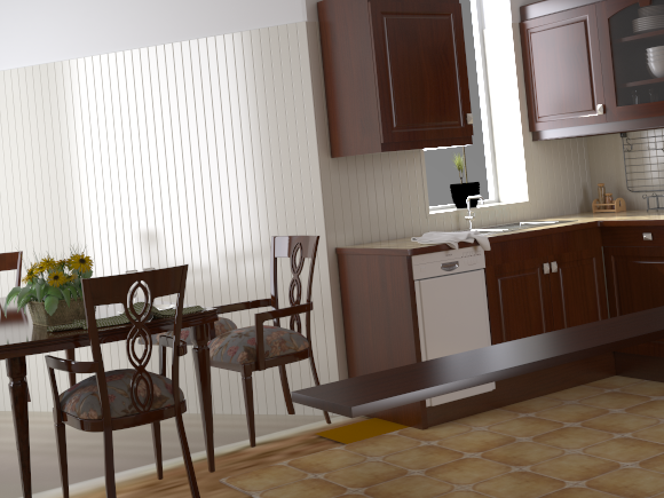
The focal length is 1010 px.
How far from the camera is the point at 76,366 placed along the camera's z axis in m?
3.10

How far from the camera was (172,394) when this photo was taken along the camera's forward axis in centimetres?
323

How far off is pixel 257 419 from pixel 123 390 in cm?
204

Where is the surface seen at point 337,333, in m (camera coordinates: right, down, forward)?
(0.03, 0.41, 5.05)

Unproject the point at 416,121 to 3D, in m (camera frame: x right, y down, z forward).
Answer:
(0.40, -0.60, 4.73)

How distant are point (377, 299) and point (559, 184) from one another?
1.65 metres

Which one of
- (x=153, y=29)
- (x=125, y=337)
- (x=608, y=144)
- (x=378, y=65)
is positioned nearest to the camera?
(x=125, y=337)

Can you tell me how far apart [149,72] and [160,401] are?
260 centimetres

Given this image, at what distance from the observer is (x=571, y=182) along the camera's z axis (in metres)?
5.90

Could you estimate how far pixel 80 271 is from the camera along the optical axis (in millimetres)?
3520

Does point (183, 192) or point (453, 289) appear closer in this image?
point (453, 289)

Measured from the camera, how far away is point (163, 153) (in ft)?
17.6

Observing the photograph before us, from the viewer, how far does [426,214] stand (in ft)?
17.5

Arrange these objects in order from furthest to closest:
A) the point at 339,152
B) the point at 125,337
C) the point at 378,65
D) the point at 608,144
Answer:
the point at 608,144 → the point at 339,152 → the point at 378,65 → the point at 125,337

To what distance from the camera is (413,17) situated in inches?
186

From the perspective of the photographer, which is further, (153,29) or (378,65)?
(153,29)

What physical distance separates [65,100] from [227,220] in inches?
47.7

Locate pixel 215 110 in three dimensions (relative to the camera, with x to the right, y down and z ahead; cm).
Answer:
(-60, -71, 519)

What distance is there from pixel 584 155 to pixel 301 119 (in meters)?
1.92

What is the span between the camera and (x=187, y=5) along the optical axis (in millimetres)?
5216

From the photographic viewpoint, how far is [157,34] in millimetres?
5314

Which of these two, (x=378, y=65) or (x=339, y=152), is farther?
(x=339, y=152)

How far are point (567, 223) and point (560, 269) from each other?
9.8 inches
